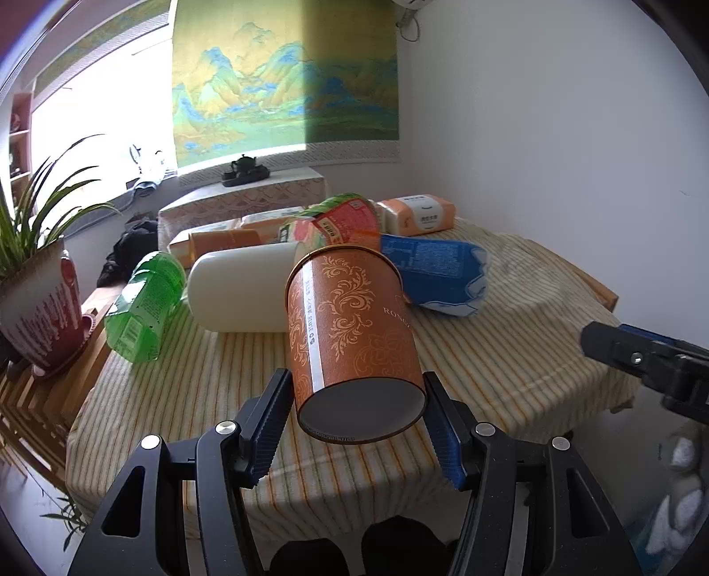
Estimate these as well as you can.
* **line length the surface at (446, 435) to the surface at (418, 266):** 16 cm
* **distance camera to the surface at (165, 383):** 18 cm
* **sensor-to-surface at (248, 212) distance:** 98 cm
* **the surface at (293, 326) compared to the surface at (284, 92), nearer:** The surface at (293, 326)
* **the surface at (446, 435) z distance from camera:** 8 cm
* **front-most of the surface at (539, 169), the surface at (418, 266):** The surface at (418, 266)
